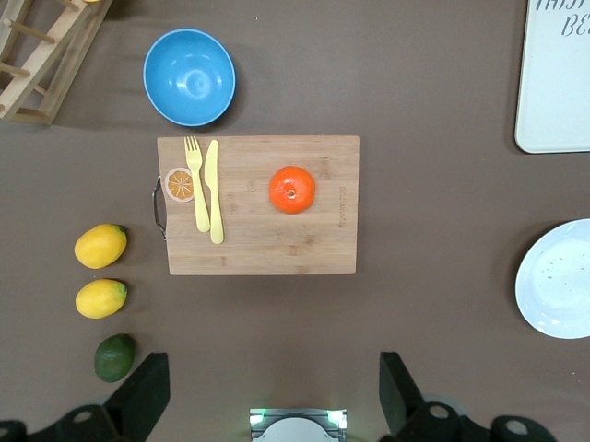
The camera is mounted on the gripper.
### So how far away from us is the orange seen at (291, 188) in this picture? It may not be in the frame, in which case answer "none".
54.5 centimetres.

### Find a white plate and give the pixel. It may not be in the frame, in which case answer "none".
(557, 279)

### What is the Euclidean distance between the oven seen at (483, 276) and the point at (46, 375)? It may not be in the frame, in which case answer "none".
none

